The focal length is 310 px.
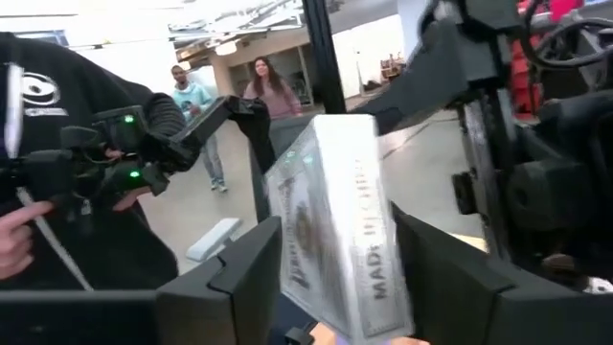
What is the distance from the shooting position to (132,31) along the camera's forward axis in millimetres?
4075

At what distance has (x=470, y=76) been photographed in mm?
111

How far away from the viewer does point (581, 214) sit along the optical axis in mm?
103

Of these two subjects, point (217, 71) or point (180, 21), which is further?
point (217, 71)

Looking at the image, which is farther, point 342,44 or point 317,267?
point 342,44

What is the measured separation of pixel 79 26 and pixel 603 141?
4.987m

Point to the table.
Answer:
(324, 334)

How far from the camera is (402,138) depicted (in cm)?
435.7

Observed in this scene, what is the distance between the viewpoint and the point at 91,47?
3870mm

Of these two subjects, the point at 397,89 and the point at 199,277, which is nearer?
the point at 199,277

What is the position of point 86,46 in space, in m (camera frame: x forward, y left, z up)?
(3.840, 2.782, 1.606)

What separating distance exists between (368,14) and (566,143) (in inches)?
213.44

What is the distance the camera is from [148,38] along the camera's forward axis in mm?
4211

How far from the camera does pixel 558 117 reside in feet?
0.352

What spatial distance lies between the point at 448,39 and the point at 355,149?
0.058m

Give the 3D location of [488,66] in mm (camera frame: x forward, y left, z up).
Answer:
(113, -66, 40)

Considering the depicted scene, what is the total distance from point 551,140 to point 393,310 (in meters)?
0.085

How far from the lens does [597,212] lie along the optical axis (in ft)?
0.338
